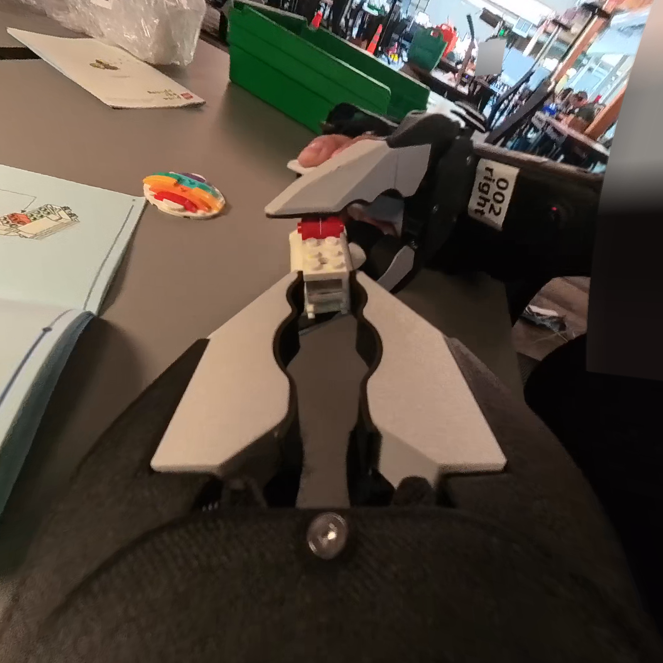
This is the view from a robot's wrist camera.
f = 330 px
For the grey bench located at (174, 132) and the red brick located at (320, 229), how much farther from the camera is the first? 21.2 cm
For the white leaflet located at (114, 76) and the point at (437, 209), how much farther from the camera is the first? 17.1 cm
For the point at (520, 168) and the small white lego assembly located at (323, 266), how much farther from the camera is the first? 6.5 cm
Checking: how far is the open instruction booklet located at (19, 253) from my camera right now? 18.8 cm
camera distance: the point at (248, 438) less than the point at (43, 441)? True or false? true
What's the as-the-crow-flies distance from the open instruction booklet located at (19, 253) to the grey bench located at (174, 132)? 23.3 cm
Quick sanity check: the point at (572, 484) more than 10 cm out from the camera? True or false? false
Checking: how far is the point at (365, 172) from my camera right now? 13.8 cm
